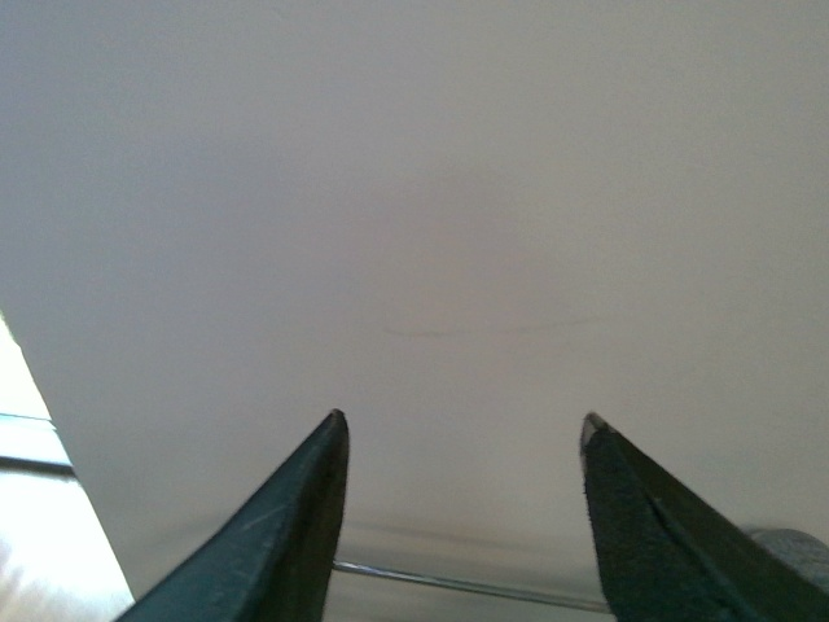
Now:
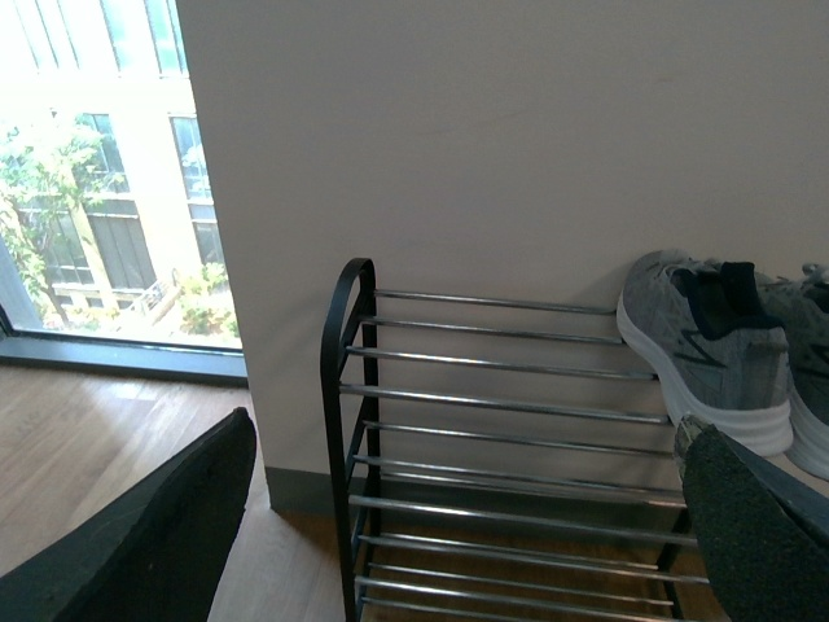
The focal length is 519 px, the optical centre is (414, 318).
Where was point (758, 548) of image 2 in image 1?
on the gripper
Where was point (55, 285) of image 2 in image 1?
out of view
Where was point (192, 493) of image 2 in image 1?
on the gripper
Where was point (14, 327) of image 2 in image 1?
out of view
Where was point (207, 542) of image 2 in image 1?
on the gripper
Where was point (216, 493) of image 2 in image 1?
on the gripper
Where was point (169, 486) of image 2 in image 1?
on the gripper
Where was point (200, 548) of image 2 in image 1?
on the gripper
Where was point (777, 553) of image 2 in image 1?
on the gripper
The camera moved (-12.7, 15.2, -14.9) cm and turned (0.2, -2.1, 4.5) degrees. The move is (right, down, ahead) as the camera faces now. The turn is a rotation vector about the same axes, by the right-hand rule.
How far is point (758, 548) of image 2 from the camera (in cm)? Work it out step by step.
In image 1: it moves with the camera, so can't triangulate
Depth by eye: about 7.7 cm
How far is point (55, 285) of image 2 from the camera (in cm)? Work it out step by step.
In image 1: out of view, so can't triangulate
Depth by eye: about 123.9 cm
